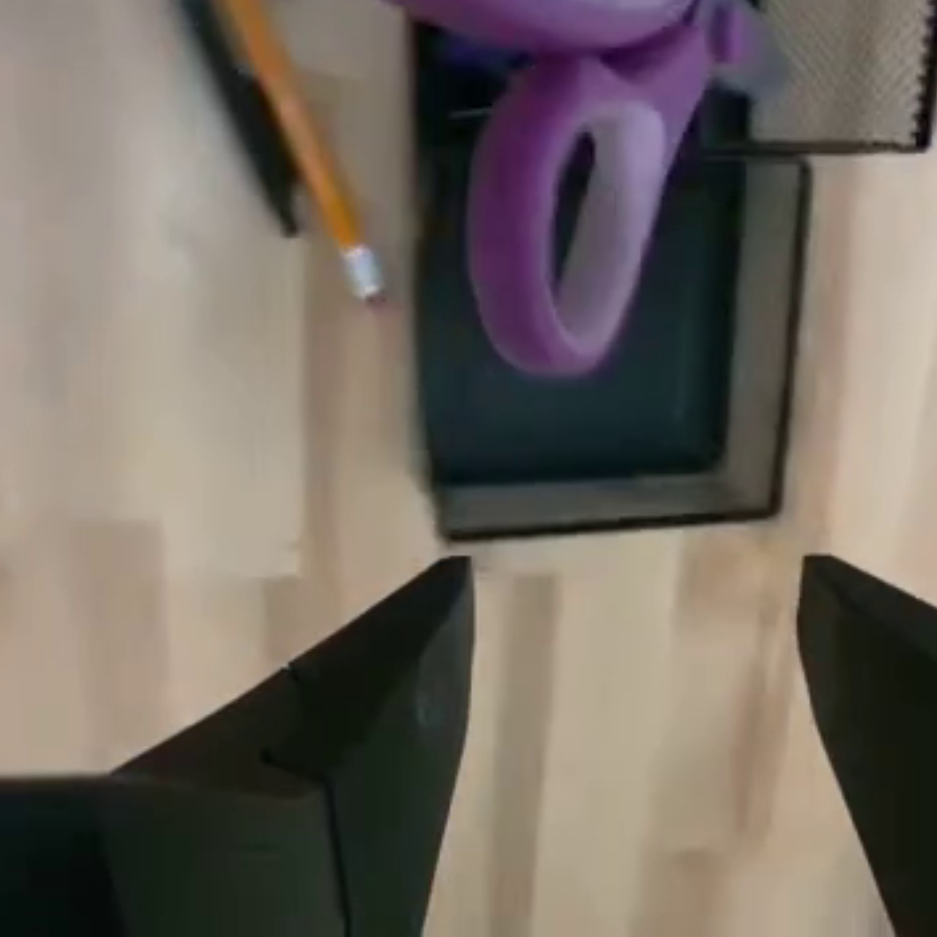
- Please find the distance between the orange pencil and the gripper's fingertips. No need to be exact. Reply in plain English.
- From the fingertips, the distance to the orange pencil comes to 8 inches.
